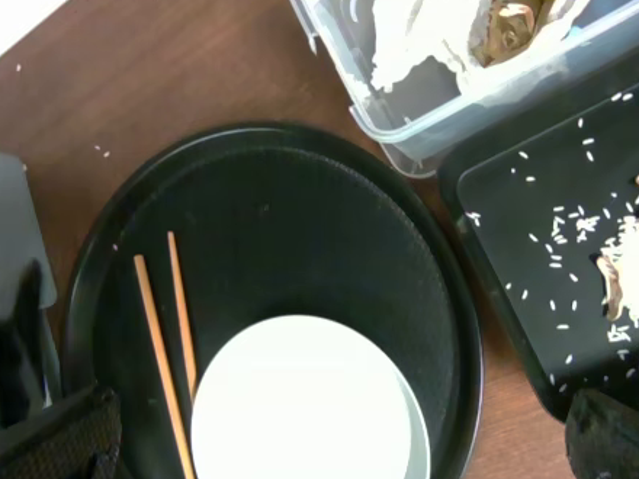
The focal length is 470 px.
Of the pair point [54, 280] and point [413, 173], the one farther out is point [54, 280].
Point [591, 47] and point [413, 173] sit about 13 cm from each other.
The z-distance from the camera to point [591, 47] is 26 cm.
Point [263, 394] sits 37 cm from the camera.
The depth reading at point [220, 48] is 42 cm.
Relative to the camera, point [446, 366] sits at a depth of 33 cm.
